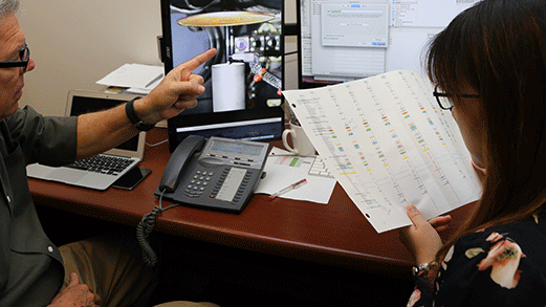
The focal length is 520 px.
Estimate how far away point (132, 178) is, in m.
1.358
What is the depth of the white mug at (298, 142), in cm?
141.8
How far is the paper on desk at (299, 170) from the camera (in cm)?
129.7
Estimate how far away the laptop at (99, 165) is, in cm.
145.7
